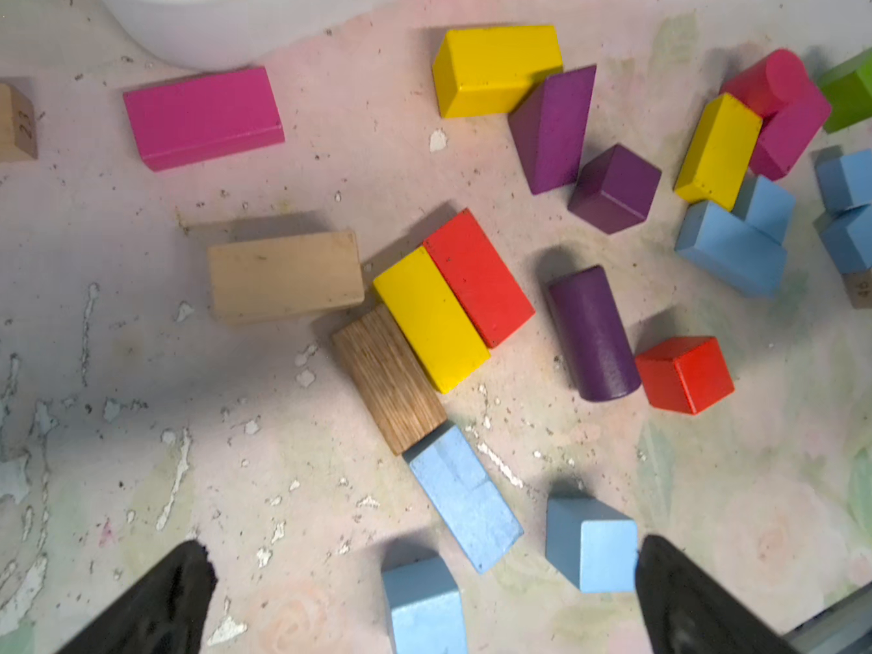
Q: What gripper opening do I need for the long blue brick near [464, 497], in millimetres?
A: Around 28 mm.
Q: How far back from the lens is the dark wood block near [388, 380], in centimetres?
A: Around 19.4 cm.
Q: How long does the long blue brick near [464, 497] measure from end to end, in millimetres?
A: Around 63 mm.
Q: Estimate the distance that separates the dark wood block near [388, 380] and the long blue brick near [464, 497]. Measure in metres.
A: Around 0.061 m.
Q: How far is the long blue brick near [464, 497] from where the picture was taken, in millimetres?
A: Around 199 mm.
